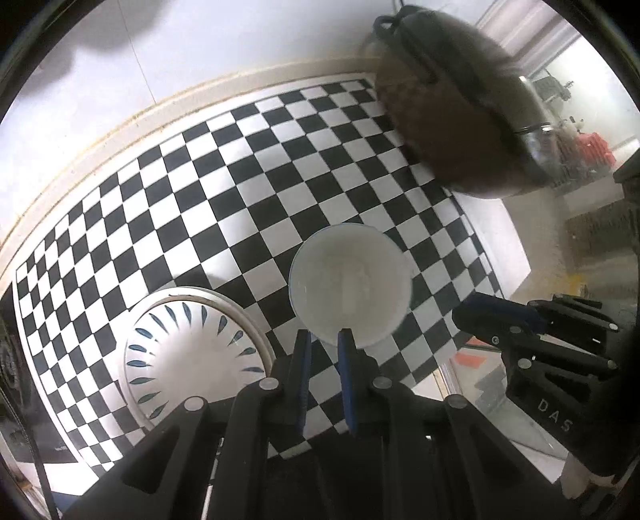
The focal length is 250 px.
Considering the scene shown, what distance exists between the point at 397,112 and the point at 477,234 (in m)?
0.25

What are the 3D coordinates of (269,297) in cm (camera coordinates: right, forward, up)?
(-6.9, 28.2, -3.3)

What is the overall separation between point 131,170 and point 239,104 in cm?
20.5

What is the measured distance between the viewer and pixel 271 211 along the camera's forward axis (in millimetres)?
298

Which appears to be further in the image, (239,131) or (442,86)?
(239,131)

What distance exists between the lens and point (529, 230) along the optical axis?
0.42m

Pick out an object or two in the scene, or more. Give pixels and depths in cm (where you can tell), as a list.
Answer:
- cream ledge [131,132]
- black-and-white checkered cloth [240,180]: 29.5 cm
- plain white bowl [350,284]

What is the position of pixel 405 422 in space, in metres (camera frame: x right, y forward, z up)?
(0.024, 0.060, -0.046)

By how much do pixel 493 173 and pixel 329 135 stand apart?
24.5cm

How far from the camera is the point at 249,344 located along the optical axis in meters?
0.24

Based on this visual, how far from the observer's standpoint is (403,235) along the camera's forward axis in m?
0.33

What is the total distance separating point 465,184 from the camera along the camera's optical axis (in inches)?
11.83

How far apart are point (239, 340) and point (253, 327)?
0.078ft

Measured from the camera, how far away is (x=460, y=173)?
29.0 cm

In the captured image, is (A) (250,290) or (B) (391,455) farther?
(A) (250,290)

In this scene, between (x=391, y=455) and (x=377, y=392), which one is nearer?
(x=391, y=455)

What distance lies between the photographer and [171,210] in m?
0.27

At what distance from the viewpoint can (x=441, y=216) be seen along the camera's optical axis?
354mm
